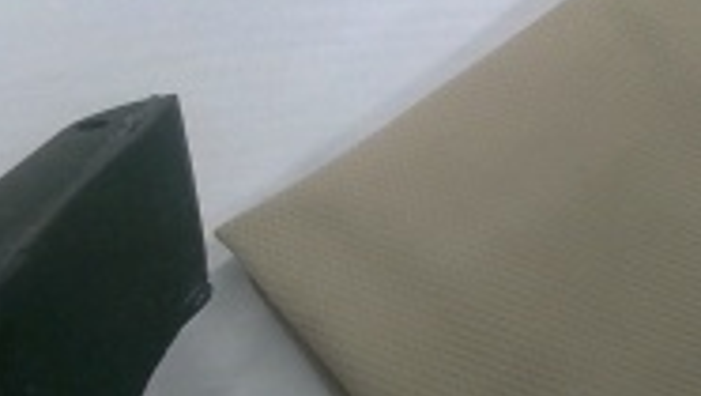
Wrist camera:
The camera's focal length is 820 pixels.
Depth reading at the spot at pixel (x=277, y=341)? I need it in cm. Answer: Approx. 11.9cm
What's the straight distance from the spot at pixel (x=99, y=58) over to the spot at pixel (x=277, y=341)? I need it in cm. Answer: Approx. 5.2cm
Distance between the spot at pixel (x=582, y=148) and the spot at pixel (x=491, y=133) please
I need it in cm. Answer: Approx. 1.3cm
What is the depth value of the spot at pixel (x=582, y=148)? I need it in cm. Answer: Approx. 11.1cm
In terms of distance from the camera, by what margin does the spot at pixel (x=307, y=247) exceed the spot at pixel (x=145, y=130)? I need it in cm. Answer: Approx. 2.1cm
